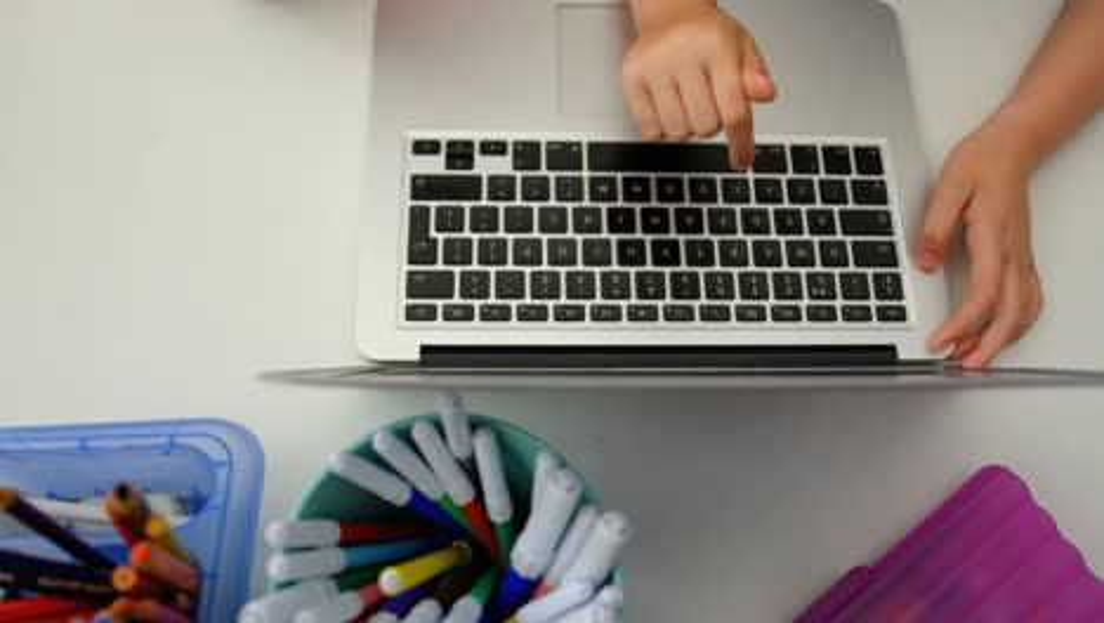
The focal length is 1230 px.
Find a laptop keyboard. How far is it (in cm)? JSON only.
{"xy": [647, 234], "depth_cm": 68.6}
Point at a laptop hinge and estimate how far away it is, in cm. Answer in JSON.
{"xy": [659, 357], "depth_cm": 66.7}
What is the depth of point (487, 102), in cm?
71.9
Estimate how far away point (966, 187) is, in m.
0.708
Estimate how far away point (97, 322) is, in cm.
68.9
